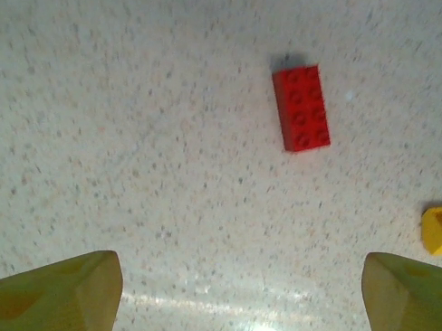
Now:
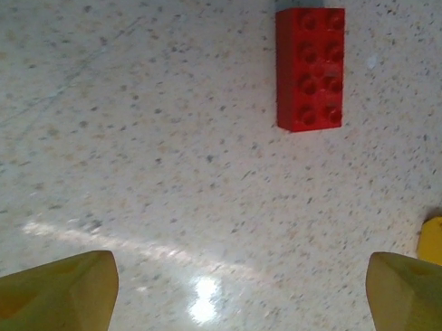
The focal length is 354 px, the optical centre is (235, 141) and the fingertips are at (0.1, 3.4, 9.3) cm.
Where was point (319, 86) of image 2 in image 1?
[308, 118]
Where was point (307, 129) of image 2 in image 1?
[305, 150]
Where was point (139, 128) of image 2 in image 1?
[190, 164]
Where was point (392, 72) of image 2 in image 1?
[367, 101]
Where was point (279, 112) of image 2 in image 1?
[285, 141]
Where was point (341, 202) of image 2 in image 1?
[347, 203]
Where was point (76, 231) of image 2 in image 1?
[155, 240]
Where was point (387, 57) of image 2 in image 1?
[360, 91]
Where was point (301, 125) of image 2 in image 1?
[300, 147]
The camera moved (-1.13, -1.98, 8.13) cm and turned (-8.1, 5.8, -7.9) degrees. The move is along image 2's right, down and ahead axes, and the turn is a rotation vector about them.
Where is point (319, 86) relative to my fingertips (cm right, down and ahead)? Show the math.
Same point in image 1: (308, 118)
Lens distortion: small
Corrected for the turn = (308, 118) rotated by (8.1, -5.8, 7.9) degrees = (278, 76)
Parallax in x = 278 - 319 = -41 px
Pixels from centre = 278 - 235 = 43 px
Depth = (focal length * move right - pixels from centre * move ahead) / parallax = (354 * (-1.13) - 43 * 8.13) / (-41) = (-400.02 - 349.59) / (-41) = -749.61 / (-41) = 18.3 cm
Right of the camera = (x - centre x) * depth / focal length = (319 - 235) * 18.3 / 354 = 4.3 cm
Down from the camera = (y - centre y) * depth / focal length = (86 - 141) * 18.3 / 354 = -2.8 cm
Offset = (right, down, depth) - fingertips = (4.3, -2.8, 18.3) - (0.1, 3.4, 9.3) = (4.2, -6.2, 9.0) cm
If I closed now, would that point be between the fingertips? no
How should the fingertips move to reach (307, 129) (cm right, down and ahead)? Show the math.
Same point in image 1: (305, 150)
Lens distortion: small
Corrected for the turn = (305, 150) rotated by (8.1, -5.8, 7.9) degrees = (270, 107)
Parallax in x = 270 - 307 = -37 px
Pixels from centre = 270 - 235 = 35 px
Depth = (focal length * move right - pixels from centre * move ahead) / parallax = (354 * (-1.13) - 35 * 8.13) / (-37) = (-400.02 - 284.55) / (-37) = -684.57 / (-37) = 18.5 cm
Right of the camera = (x - centre x) * depth / focal length = (307 - 235) * 18.5 / 354 = 3.8 cm
Down from the camera = (y - centre y) * depth / focal length = (129 - 141) * 18.5 / 354 = -0.6 cm
Offset = (right, down, depth) - fingertips = (3.8, -0.6, 18.5) - (0.1, 3.4, 9.3) = (3.7, -4.0, 9.2) cm
If I closed now, would that point be between the fingertips? no
